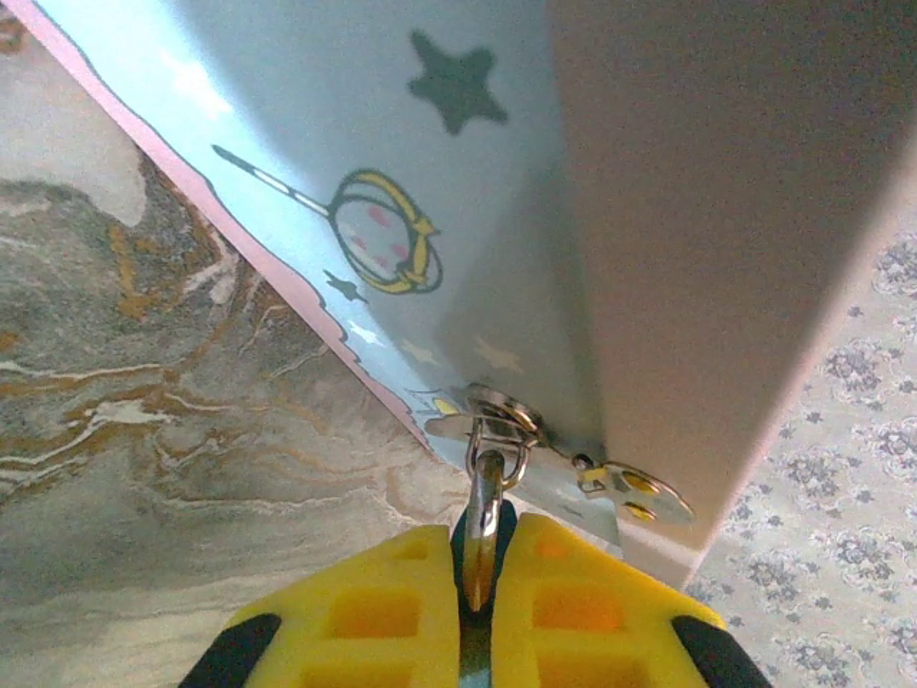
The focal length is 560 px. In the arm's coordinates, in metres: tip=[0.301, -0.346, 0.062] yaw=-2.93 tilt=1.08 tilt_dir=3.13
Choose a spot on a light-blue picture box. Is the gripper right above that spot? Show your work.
Light-blue picture box: at (431, 187)
Where the gripper would land: (281, 459)
Gap right in the image ≈ -0.001 m
Gap up in the image ≈ 0.063 m
Image right, in the arm's axes = (cos(yaw), sin(yaw)) = (cos(-2.93), sin(-2.93)) = (-0.978, -0.210)
Image up, in the arm's axes = (-sin(yaw), cos(yaw)) = (0.210, -0.978)
Move = gap right × image right + gap up × image up = -0.001 × (-0.978, -0.210) + 0.063 × (0.210, -0.978) = (0.014, -0.061) m
New position = tip + move = (0.301, -0.346) + (0.014, -0.061) = (0.315, -0.407) m
Distance to move = √(0.014² + (-0.061)²) = 0.063 m
Lined up (within 0.02 m)? 0.063 ≥ 0.02, so no
